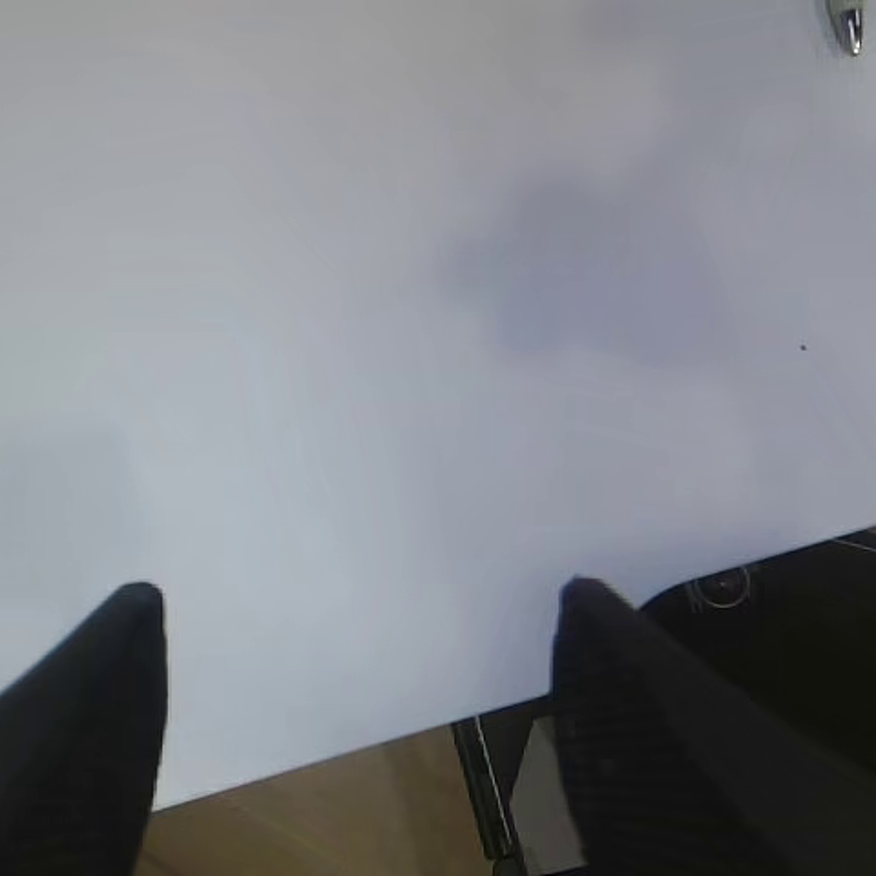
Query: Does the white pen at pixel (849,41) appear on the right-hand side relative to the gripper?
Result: Yes
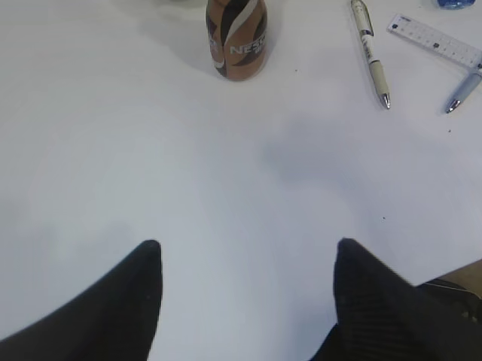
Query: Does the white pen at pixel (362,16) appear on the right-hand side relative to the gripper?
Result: Yes
